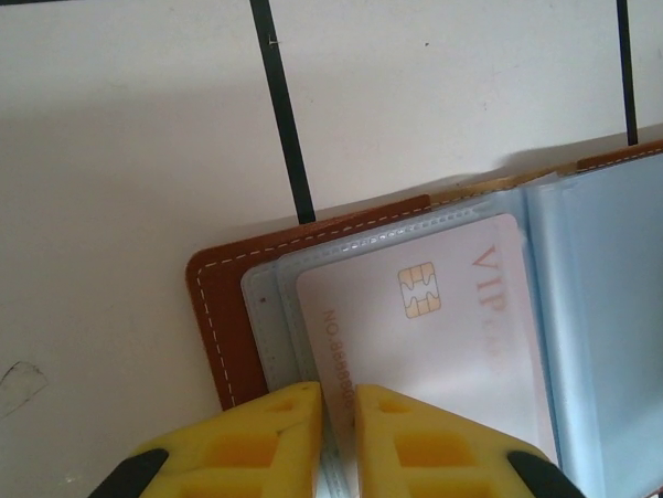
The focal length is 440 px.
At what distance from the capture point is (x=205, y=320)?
0.297 ft

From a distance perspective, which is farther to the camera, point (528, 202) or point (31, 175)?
point (528, 202)

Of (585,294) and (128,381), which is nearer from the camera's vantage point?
(128,381)

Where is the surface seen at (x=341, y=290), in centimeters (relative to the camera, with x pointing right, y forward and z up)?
(0.2, 9.1, -0.9)

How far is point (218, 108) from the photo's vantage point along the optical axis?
8.9cm

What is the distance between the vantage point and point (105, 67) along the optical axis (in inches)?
3.22

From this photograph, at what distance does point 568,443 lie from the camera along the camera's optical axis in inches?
4.52

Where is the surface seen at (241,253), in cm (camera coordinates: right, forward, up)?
(-1.9, 9.1, -0.1)

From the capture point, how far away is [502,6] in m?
0.11

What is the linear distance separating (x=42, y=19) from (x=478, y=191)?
0.324 ft

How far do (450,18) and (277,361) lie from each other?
0.09 metres

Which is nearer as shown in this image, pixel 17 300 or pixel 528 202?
pixel 17 300

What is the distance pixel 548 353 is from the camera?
111 mm

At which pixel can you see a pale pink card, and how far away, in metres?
(444, 310), 0.098 metres

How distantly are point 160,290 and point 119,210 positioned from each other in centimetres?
1.8

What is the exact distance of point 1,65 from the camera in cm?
7.7

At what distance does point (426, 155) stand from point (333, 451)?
0.233 ft

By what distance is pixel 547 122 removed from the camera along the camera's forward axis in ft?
0.38
